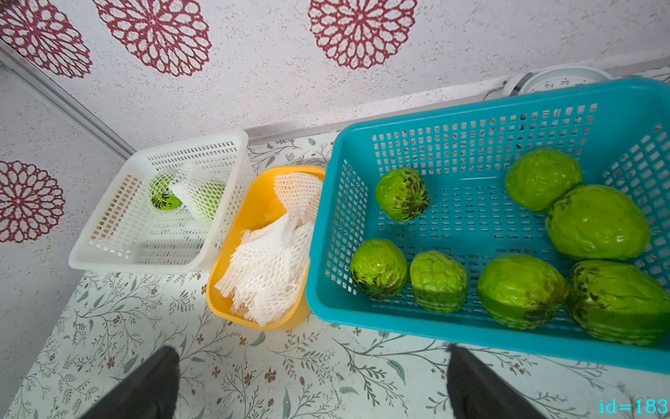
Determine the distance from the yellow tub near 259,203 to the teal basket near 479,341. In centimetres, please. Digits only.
39.3
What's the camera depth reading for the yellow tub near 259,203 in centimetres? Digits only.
50.0
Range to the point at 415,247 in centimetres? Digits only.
40.4
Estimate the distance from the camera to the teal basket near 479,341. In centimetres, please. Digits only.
20.5
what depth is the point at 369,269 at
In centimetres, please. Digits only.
33.6
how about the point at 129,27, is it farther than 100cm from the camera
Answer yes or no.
No
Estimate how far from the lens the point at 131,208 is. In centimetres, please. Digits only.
60.1
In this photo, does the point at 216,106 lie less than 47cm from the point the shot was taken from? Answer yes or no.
No
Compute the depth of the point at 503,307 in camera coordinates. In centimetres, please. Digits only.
26.9
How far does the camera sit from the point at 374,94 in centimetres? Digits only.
57.0
